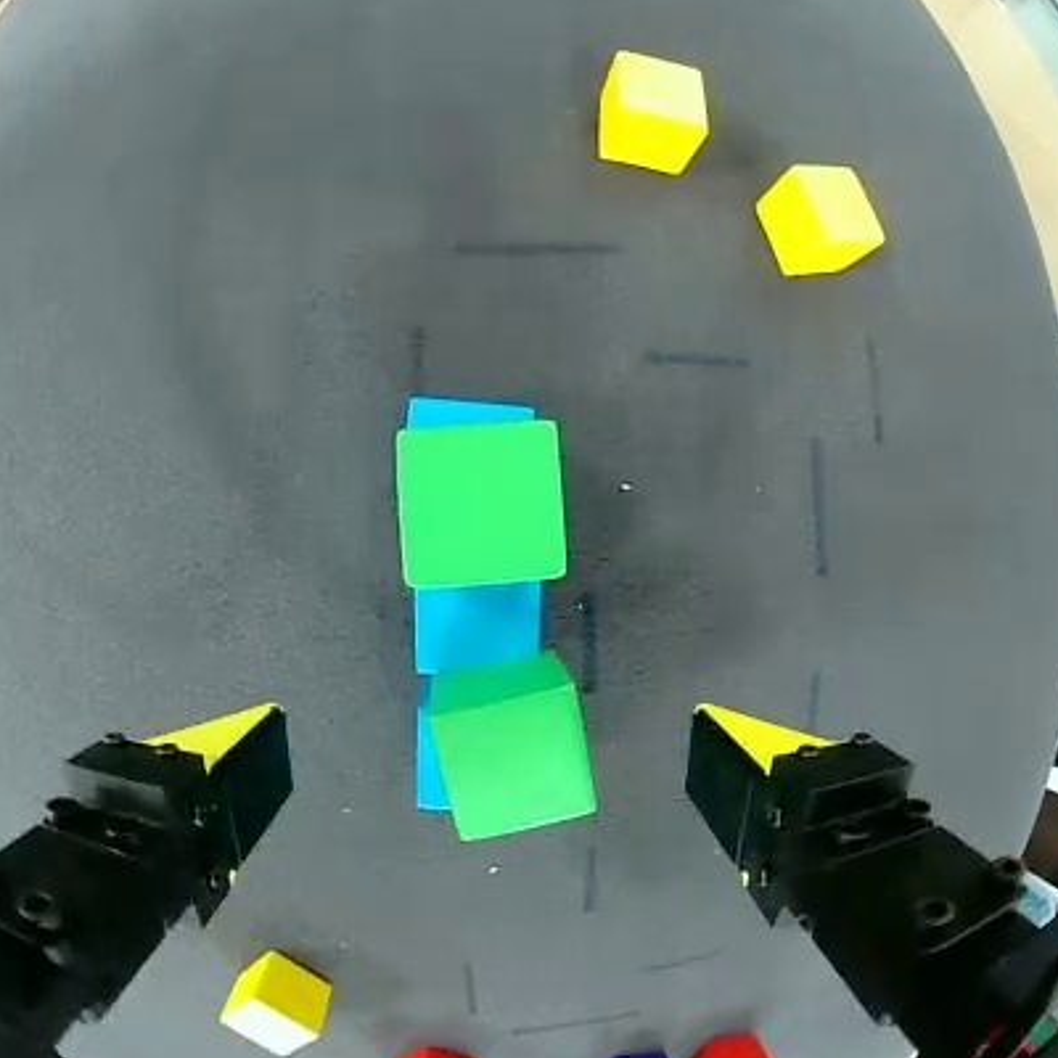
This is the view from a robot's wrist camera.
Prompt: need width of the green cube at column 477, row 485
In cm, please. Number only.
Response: 2.9

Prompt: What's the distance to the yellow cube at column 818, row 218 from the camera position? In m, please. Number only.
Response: 0.138

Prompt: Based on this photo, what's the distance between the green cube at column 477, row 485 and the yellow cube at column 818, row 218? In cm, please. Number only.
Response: 14.2

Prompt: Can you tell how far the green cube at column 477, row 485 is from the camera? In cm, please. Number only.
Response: 10.1

